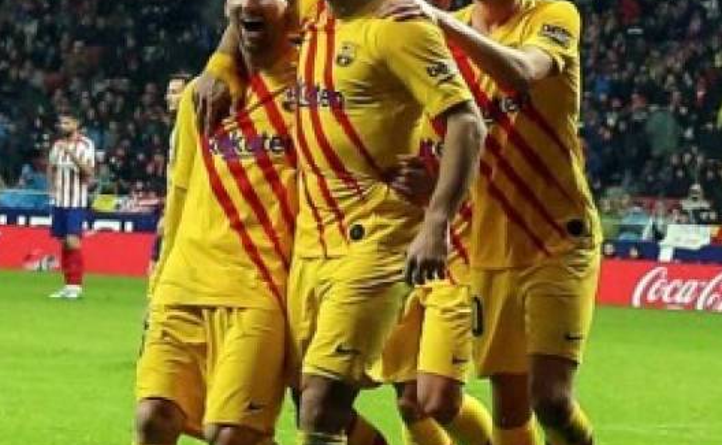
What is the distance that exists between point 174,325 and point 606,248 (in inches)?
938

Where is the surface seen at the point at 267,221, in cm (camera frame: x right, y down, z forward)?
(-31, 0, 838)

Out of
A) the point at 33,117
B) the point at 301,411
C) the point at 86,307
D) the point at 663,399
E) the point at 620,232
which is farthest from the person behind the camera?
the point at 33,117

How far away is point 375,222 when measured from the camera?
7.96m

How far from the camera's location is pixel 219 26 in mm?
42787

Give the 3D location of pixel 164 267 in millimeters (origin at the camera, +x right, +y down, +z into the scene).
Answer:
(-670, 154, 8524)

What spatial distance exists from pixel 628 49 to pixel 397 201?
31590mm

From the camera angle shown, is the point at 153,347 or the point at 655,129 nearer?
the point at 153,347

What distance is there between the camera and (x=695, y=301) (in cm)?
2973

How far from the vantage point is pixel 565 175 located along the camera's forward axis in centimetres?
880

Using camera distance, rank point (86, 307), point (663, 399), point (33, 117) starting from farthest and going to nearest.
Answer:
point (33, 117)
point (86, 307)
point (663, 399)

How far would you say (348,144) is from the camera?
7.99m

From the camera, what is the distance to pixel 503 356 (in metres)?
8.81

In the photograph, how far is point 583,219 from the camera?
883cm

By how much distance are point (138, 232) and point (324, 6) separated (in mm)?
26321

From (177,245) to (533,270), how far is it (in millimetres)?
1268

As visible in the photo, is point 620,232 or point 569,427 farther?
point 620,232

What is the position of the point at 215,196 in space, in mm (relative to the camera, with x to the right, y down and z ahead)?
(-493, -88, 8448)

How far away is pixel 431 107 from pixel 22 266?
2683 cm

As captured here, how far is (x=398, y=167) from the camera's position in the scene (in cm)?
801

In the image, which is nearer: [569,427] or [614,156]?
[569,427]

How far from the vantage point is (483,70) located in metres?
8.35

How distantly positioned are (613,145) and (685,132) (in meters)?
1.08
